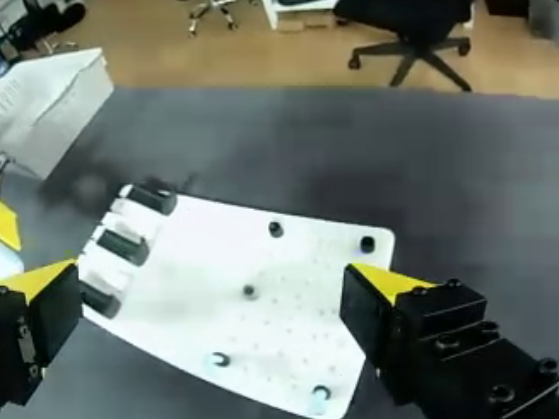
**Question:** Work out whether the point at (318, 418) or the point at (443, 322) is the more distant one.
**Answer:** That would be the point at (318, 418).

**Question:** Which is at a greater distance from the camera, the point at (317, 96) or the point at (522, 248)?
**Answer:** I think the point at (317, 96).

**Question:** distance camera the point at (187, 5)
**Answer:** It's about 2.481 meters away.

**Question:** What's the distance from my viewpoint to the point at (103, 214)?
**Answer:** Looks like 0.391 meters.

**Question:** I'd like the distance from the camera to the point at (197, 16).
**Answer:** It's 2.224 meters away.

